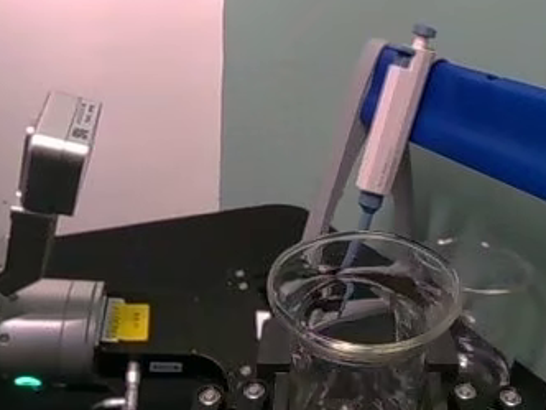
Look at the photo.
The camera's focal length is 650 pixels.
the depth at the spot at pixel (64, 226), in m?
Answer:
The camera is 1.08 m from the spot at pixel (64, 226).
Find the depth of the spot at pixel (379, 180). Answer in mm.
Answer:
Maybe 508 mm.
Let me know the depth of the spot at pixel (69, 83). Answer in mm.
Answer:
Looks like 995 mm.
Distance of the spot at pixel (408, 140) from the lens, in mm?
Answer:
Maybe 516 mm.
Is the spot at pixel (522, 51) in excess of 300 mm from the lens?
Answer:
yep
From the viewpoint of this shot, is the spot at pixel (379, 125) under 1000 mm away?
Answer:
yep
